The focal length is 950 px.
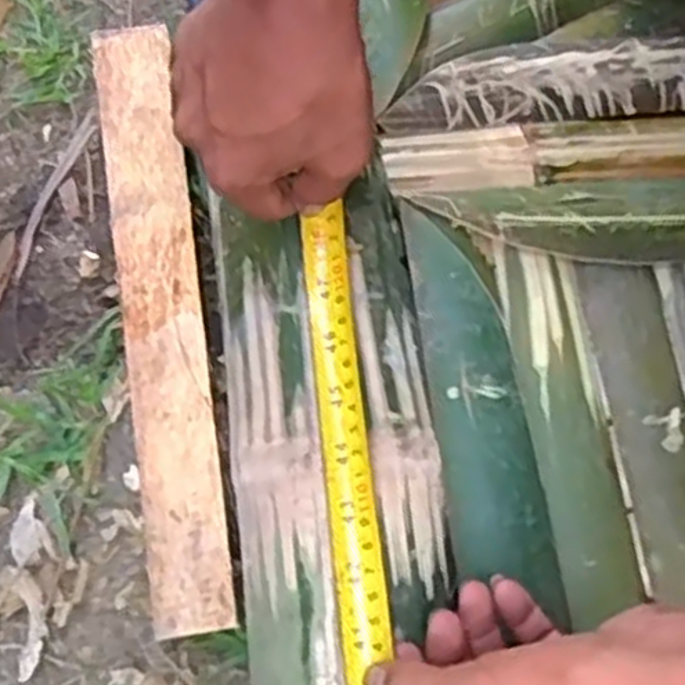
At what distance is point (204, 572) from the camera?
48.7 centimetres

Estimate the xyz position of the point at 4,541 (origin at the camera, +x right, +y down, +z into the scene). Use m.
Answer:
(-0.185, 0.107, 0.526)

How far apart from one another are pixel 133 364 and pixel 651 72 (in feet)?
1.086

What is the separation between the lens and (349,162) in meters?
0.386

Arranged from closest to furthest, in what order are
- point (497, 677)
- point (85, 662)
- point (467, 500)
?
point (497, 677) < point (467, 500) < point (85, 662)

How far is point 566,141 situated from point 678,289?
9.8cm

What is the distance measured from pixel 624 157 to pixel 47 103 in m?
0.351

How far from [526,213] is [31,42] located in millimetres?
340

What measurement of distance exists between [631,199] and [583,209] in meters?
0.029

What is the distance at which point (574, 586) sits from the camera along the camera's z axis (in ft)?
1.527

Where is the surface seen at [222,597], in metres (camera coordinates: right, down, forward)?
(-0.060, 0.123, 0.486)

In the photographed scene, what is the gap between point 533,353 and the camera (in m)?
0.493

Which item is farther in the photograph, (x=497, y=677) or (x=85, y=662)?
(x=85, y=662)

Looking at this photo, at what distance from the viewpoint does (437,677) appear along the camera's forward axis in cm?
37.7

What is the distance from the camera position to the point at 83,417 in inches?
21.34

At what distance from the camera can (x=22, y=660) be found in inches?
19.70

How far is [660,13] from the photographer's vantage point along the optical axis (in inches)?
22.03

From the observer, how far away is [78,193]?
578 mm

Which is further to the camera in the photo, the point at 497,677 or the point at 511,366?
the point at 511,366

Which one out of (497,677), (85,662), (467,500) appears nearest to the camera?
(497,677)

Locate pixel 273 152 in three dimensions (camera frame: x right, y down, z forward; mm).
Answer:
(-28, -77, 376)

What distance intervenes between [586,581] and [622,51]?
0.286 meters

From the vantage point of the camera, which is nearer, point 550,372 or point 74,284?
point 550,372
